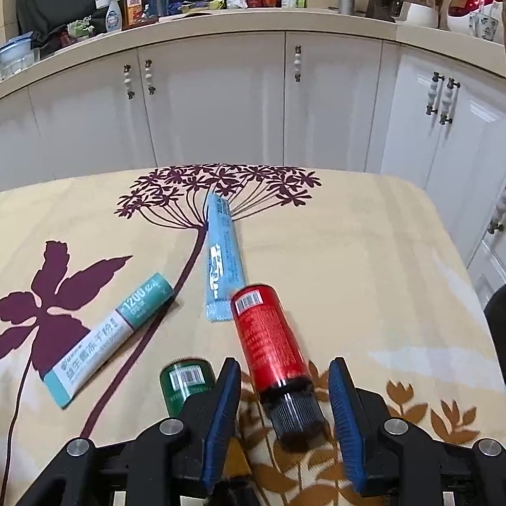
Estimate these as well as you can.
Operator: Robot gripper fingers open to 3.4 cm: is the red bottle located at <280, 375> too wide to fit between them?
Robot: no
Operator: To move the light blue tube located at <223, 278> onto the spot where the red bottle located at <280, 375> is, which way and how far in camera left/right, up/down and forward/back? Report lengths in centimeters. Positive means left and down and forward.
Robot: (-3.2, 3.9, -5.1)
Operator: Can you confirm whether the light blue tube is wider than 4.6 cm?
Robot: no
